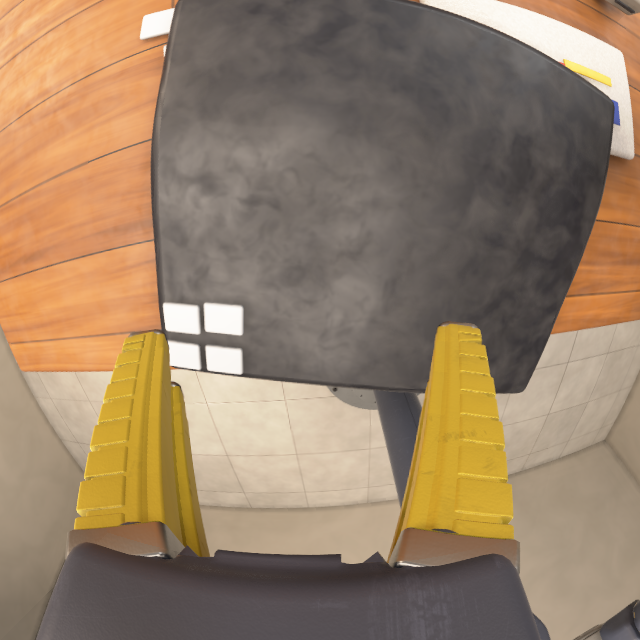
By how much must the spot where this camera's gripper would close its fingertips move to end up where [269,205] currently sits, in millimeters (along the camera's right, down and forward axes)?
(-43, -140, 164)

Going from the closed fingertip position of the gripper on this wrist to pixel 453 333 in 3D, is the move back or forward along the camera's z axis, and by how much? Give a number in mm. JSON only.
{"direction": "back", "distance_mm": 22}

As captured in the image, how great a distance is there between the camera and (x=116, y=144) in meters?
0.301

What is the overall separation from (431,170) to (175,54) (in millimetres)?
305

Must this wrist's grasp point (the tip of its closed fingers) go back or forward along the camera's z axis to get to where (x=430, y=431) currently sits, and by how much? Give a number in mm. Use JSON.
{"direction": "back", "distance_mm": 68}

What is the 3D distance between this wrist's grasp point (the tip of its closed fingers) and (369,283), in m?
0.230

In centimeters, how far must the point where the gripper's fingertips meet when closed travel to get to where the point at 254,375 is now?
28.3

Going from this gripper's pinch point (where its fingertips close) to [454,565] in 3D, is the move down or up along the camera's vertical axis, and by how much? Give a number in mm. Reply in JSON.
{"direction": "down", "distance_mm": 22}

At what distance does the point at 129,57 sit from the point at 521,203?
0.520 metres

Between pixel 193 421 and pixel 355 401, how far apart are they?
0.852 m

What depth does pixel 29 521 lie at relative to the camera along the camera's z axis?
3.619 ft

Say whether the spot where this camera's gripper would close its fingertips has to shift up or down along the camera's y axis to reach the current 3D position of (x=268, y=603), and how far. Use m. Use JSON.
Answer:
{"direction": "down", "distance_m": 0.023}

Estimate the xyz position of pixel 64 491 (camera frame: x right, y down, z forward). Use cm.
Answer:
(-189.2, 127.0, 153.1)

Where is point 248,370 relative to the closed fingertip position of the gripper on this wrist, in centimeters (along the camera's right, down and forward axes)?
(-8.6, 4.6, 26.2)

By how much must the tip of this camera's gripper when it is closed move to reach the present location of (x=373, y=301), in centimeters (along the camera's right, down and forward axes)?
(7.2, -4.3, 22.1)

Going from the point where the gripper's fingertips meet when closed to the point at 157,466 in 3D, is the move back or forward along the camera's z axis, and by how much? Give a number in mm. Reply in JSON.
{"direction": "back", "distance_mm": 79}

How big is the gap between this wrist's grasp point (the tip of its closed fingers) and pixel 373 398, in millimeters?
1185

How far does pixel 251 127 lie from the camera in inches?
10.45

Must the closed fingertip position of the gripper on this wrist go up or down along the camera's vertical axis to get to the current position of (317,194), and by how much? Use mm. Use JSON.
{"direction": "up", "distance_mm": 150}

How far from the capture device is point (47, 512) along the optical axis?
129.2cm
